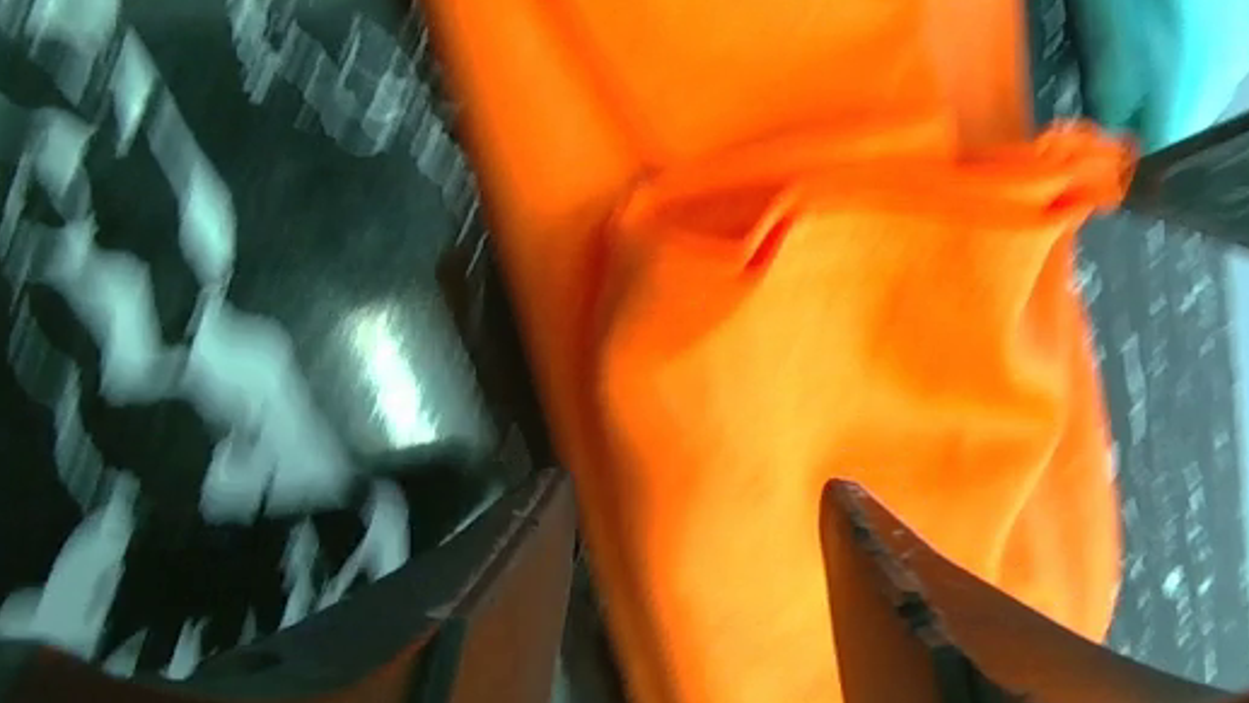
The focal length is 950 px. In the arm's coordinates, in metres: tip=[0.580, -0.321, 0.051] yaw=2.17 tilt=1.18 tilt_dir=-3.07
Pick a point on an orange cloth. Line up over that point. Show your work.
Orange cloth: pixel (730, 13)
Going straight down, the gripper lands at: (648, 502)
Offset right in the image ≈ 0.023 m
Offset up in the image ≈ 0.092 m
Image right, in the arm's axes = (cos(yaw), sin(yaw)) = (cos(2.17), sin(2.17)) = (-0.564, 0.826)
Image up, in the arm's axes = (-sin(yaw), cos(yaw)) = (-0.826, -0.564)
Move = offset right · image right + offset up · image up = 0.023 · (-0.564, 0.826) + 0.092 · (-0.826, -0.564) = (-0.089, -0.033) m
Goal = tip + move = (0.580, -0.321) + (-0.089, -0.033) = (0.491, -0.354) m
Length of the move = √((-0.089)² + (-0.033)²) = 0.095 m
Lined up already (within 0.02 m)? 0.095 ≥ 0.02, so no
